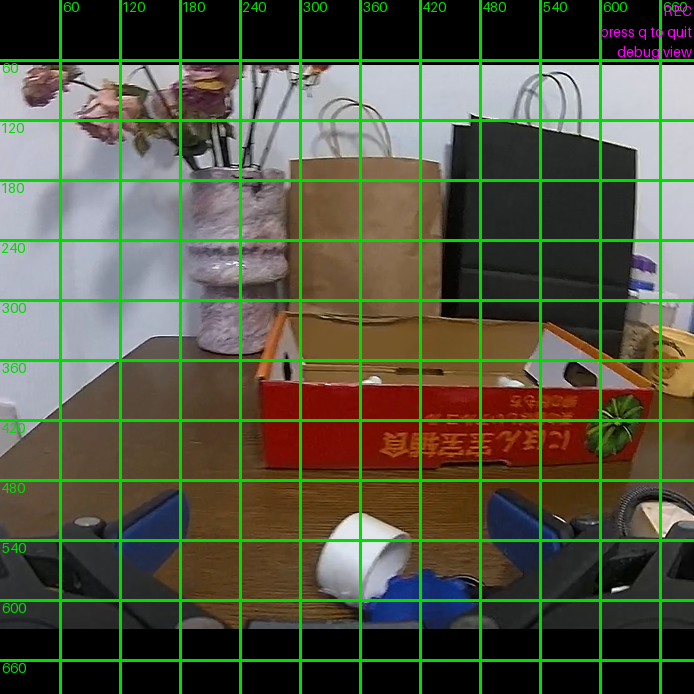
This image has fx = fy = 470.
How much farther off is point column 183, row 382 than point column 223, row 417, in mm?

82 mm.

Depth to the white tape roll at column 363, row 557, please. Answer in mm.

195 mm.

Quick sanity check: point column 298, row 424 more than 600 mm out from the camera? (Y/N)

N.

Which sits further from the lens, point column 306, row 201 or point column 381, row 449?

Point column 306, row 201.

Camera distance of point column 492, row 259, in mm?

567 mm.

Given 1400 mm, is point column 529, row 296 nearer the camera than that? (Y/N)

Y.

